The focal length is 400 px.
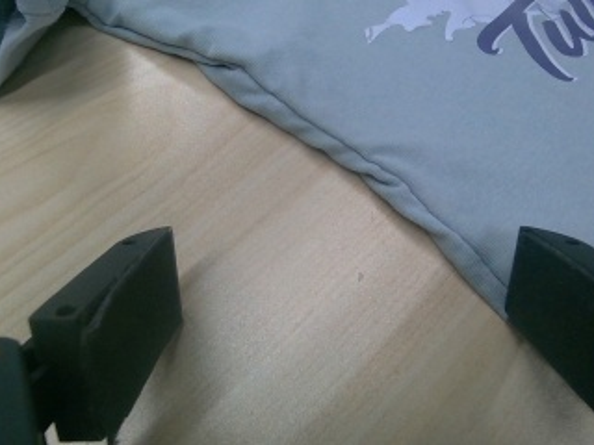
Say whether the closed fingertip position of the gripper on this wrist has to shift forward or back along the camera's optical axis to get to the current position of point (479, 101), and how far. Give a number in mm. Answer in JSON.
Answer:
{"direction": "forward", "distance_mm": 19}

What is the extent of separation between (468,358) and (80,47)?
16.5 cm

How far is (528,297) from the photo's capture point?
0.081 metres

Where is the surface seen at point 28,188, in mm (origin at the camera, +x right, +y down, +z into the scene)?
(-79, -10, 120)

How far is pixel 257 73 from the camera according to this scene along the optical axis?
12.8 centimetres

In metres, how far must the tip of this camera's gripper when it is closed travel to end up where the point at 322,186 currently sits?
0.019

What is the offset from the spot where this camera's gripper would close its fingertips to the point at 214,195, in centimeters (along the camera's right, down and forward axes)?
(-3.5, -1.5, 0.4)

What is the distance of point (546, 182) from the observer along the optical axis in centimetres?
11.7

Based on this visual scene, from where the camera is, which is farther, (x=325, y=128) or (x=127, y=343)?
(x=325, y=128)

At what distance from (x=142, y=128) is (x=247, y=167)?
38mm

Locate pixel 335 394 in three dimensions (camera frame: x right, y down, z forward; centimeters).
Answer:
(0.9, 3.9, 9.2)

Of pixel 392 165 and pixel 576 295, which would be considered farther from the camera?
pixel 392 165

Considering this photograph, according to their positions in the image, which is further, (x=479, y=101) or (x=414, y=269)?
(x=479, y=101)

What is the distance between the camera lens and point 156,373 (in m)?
0.094

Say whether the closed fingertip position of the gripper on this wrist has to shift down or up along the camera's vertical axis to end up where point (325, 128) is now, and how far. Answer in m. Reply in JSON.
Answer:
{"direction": "up", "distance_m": 0.036}

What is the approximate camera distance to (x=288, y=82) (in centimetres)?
12.7

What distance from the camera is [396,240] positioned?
0.110 m

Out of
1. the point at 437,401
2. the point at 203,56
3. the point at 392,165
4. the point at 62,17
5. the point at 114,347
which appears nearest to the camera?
the point at 114,347

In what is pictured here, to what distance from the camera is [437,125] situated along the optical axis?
0.414ft

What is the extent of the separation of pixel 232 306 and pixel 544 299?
6.9 centimetres

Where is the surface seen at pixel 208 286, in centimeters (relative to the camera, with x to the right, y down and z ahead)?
(-2.3, 1.7, 10.4)

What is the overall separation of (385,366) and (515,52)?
12.2 cm

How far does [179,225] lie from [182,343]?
33 millimetres

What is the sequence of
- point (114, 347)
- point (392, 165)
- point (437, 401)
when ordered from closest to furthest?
point (114, 347) < point (437, 401) < point (392, 165)

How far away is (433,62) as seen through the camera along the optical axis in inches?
5.55

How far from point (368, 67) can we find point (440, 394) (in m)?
0.105

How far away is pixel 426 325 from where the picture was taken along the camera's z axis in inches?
3.89
